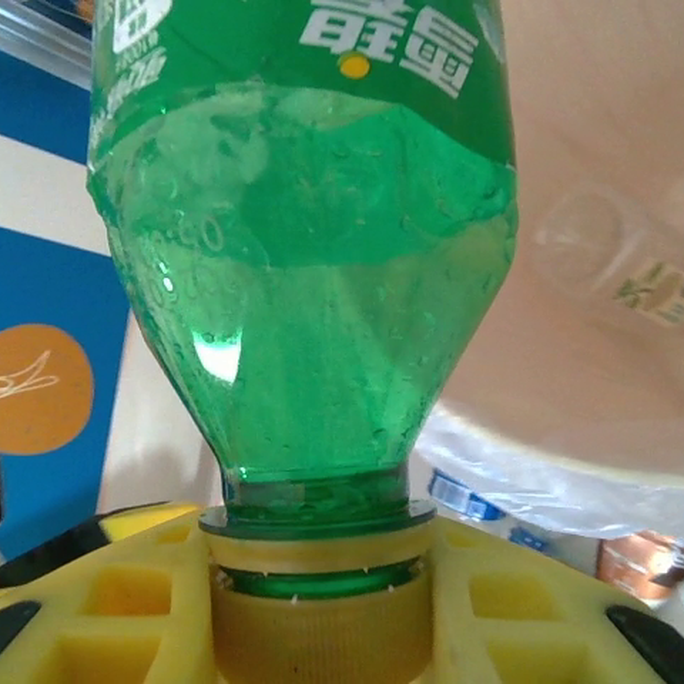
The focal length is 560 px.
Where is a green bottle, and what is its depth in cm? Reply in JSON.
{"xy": [304, 160], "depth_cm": 6.3}
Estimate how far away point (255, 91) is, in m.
0.063
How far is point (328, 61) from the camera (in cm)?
6.3
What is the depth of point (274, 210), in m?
0.064
